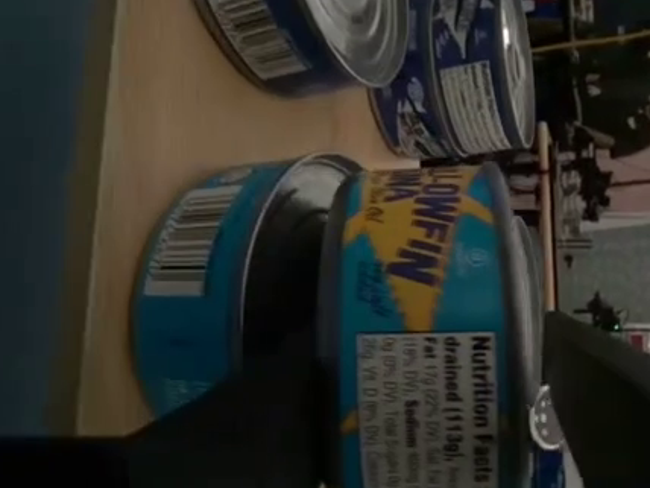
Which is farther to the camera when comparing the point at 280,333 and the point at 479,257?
the point at 280,333

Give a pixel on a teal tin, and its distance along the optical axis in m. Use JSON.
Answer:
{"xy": [433, 345], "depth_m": 0.082}

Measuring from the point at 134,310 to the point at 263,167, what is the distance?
0.045 m

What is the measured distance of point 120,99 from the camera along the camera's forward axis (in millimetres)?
120

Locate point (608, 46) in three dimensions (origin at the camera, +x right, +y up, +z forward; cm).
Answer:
(146.5, 102.7, 237.9)

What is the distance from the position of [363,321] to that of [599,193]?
296.0 cm

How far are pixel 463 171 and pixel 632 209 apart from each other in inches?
136.09

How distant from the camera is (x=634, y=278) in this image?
2838 mm

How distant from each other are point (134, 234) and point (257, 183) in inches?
1.22

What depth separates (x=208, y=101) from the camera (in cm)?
14.3

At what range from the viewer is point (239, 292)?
0.105 m

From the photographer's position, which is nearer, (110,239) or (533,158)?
(110,239)

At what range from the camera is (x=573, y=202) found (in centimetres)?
238.7

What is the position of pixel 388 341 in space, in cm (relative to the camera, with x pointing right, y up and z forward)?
(1.1, -1.6, 8.3)

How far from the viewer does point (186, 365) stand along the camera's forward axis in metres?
0.112

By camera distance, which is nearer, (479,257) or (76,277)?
(479,257)

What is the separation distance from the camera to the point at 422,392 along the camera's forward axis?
0.270 ft

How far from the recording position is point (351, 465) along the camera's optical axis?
0.279 ft
